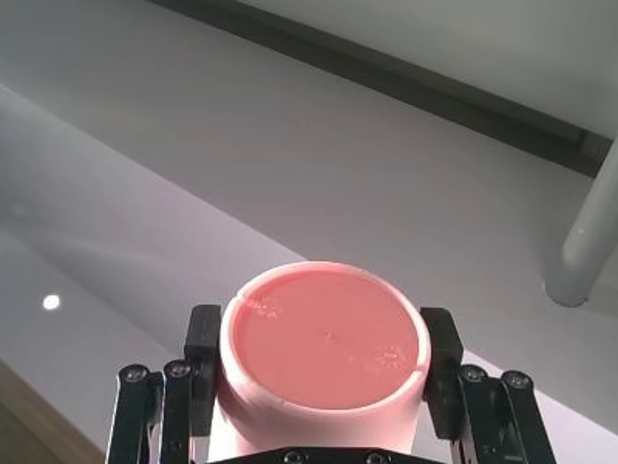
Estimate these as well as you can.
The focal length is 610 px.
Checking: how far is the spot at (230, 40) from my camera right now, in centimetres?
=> Roughly 113.9 cm
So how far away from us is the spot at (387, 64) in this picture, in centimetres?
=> Roughly 105.1 cm
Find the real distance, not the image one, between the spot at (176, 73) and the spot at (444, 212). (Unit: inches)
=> Roughly 21.0 in
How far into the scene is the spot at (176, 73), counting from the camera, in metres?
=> Roughly 1.051 m
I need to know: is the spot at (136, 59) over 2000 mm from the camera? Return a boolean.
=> False
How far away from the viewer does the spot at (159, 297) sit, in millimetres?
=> Roughly 1124 mm
